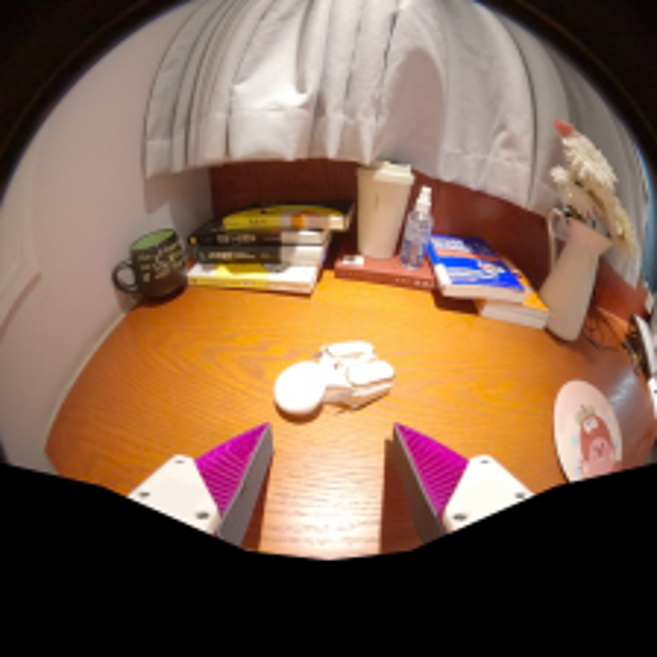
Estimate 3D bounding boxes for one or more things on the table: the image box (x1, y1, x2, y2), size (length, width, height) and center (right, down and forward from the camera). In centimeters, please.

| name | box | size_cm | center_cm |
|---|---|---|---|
| white plastic device | [273, 340, 396, 416] | [10.3, 5.7, 3.2] | [0.3, 5.1, 22.7] |

